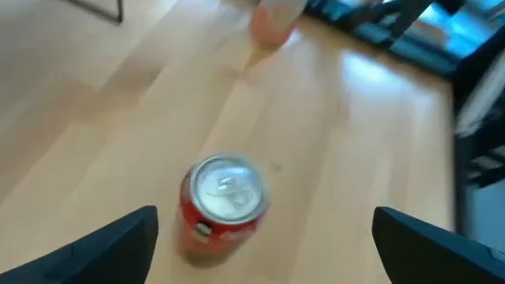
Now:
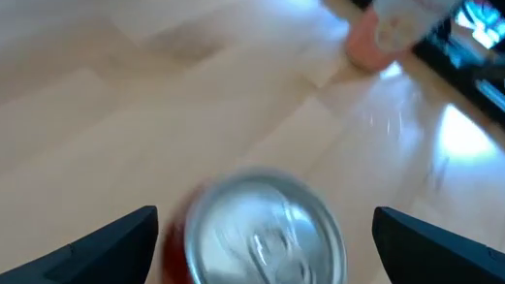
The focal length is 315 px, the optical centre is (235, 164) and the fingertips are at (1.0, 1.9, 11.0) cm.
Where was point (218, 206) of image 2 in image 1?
[200, 180]
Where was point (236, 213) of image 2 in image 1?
[209, 179]
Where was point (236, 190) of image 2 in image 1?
[206, 169]
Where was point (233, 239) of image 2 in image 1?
[211, 190]
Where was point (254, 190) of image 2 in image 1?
[215, 165]
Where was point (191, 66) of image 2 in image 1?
[144, 90]
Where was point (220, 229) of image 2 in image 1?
[204, 188]
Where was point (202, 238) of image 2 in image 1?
[198, 194]
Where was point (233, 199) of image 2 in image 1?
[206, 173]
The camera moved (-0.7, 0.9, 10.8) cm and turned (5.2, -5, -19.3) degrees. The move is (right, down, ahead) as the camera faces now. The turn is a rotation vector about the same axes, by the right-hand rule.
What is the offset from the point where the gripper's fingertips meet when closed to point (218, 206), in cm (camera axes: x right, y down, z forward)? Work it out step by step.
Match in image 1: (200, 180)
Lens distortion: small
With the camera's turn undone = (200, 180) rotated by (-5.2, 5, 19.3) degrees = (219, 200)
Shift in y = 200 - 206 = -6 px, too small to triangulate
Depth ≈ 10.4 cm
Right of the camera = (x - centre x) × depth / focal length = (218 - 235) × 10.4 / 315 = -0.6 cm
Down from the camera = (y - centre y) × depth / focal length = (206 - 164) × 10.4 / 315 = 1.4 cm
From the fingertips = (right, down, depth) - fingertips = (-0.6, 1.4, 10.4) - (1.0, 1.9, 11.0) = (-1.6, -0.5, -0.6) cm
Would the fingertips close on that exact spot? yes
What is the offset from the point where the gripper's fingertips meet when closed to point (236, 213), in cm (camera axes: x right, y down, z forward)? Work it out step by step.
Match in image 1: (209, 179)
Lens distortion: small, but the parallax is too slight for a reliable depth
Depth ≈ 10.5 cm
Right of the camera = (x - centre x) × depth / focal length = (236 - 235) × 10.5 / 315 = 0.0 cm
Down from the camera = (y - centre y) × depth / focal length = (213 - 164) × 10.5 / 315 = 1.6 cm
From the fingertips = (right, down, depth) - fingertips = (0.0, 1.6, 10.5) - (1.0, 1.9, 11.0) = (-1.0, -0.3, -0.5) cm
Would the fingertips close on that exact spot? yes
